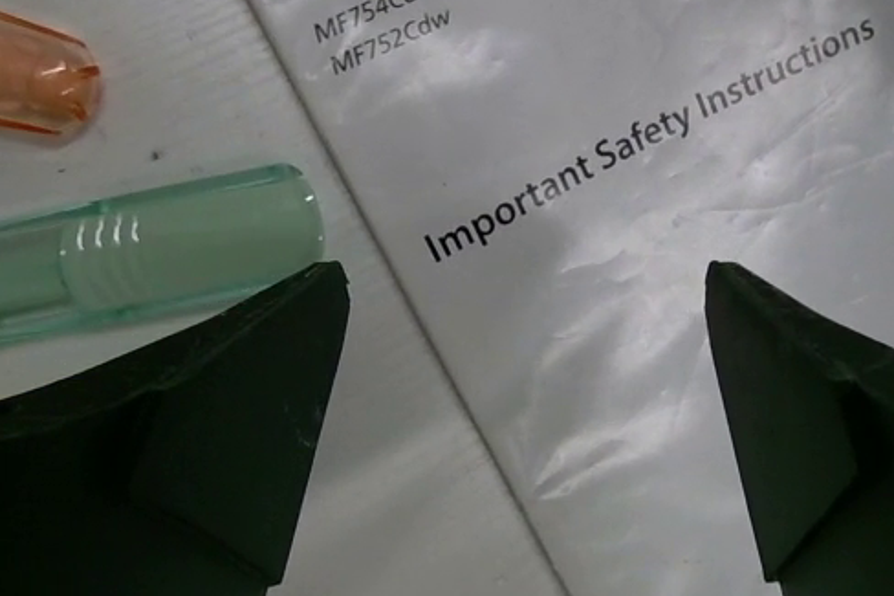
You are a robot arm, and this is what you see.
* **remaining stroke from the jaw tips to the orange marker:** 2.2 centimetres
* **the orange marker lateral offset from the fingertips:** 9.3 centimetres to the left
